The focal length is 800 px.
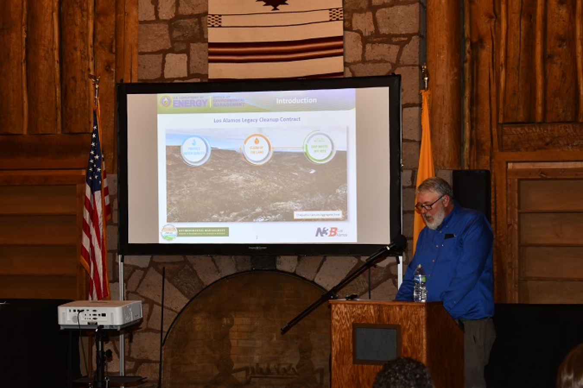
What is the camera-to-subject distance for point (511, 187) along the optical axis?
674 centimetres

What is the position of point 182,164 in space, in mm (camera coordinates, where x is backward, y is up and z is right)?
(-6812, 250, -931)

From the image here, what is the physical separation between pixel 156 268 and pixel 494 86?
3.33 m

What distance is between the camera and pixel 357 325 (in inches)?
162

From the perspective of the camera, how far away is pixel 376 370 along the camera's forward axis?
159 inches

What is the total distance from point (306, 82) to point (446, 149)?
1.29 m

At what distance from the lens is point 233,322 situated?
7.02 m

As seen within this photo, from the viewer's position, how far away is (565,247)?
6.79 meters

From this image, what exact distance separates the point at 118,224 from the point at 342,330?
3426 millimetres

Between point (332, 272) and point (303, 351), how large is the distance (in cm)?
72

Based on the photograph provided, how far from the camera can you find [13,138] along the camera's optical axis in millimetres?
7441

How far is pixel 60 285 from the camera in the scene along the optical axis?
24.7 ft

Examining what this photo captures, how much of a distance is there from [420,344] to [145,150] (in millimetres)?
3623

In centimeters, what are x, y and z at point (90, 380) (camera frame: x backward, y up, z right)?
(-615, -143, -155)

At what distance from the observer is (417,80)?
678 centimetres

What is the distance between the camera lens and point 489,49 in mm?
6734

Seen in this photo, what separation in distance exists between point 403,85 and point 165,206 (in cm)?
227

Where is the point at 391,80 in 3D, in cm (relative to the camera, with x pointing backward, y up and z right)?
(-650, 93, 81)
